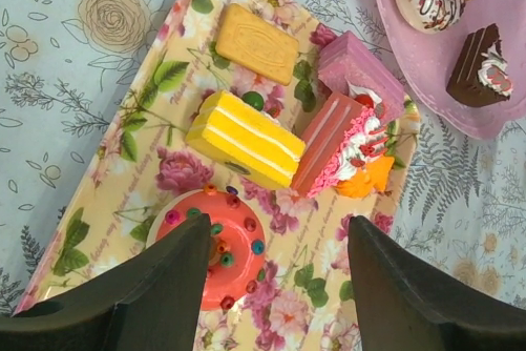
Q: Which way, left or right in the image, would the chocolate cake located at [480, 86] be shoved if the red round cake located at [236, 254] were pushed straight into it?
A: right
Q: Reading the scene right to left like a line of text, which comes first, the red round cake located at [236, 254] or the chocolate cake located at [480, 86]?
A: the chocolate cake
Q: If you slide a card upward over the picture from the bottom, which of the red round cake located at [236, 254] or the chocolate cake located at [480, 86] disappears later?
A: the chocolate cake
